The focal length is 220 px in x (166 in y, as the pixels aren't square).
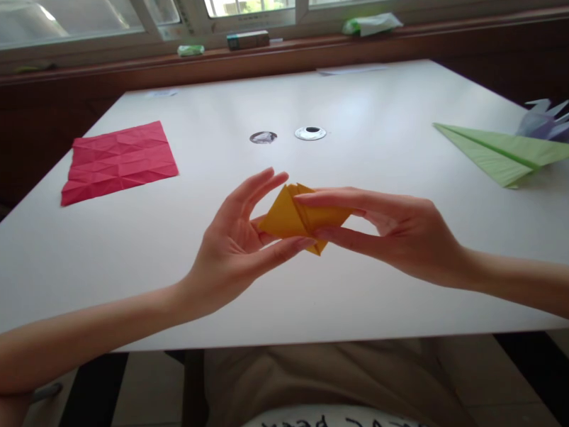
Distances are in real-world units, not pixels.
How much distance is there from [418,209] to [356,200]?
0.04 metres

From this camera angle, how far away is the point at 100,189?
15.14 inches

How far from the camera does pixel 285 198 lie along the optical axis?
6.22 inches

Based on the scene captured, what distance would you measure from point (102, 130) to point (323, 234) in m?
0.75

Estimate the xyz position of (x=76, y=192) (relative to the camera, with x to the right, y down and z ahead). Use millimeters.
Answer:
(-383, -50, 384)

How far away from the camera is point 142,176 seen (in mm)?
400

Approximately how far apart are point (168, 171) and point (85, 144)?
0.27 metres

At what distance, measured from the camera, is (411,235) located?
147 millimetres

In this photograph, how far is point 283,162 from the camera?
46.53 inches

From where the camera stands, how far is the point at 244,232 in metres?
0.19

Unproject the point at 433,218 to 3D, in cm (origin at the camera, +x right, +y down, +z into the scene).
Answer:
(9.0, 0.3, 14.3)

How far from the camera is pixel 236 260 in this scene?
15.4cm

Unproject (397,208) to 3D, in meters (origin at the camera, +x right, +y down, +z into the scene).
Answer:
(0.070, -0.004, 0.145)

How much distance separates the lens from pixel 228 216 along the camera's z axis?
164 millimetres

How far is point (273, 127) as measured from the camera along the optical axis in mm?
995

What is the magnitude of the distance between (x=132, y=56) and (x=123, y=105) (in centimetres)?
21.8
